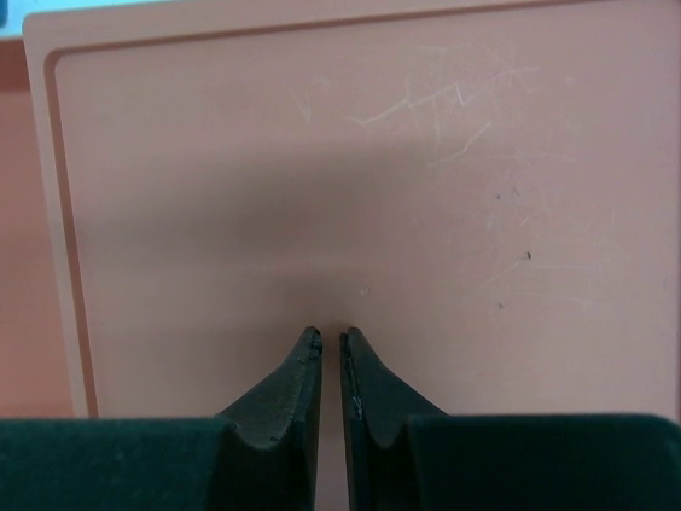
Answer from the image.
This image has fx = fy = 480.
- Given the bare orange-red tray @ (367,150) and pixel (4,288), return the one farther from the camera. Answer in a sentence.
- Of the bare orange-red tray @ (367,150) and pixel (4,288), the camera is farther from pixel (4,288).
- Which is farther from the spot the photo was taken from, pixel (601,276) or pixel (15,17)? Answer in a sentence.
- Of pixel (601,276) and pixel (15,17), the more distant from the viewpoint is pixel (15,17).
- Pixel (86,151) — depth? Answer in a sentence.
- Measured from the camera, pixel (86,151) is 14.4 centimeters away.
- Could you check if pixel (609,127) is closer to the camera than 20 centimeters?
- Yep
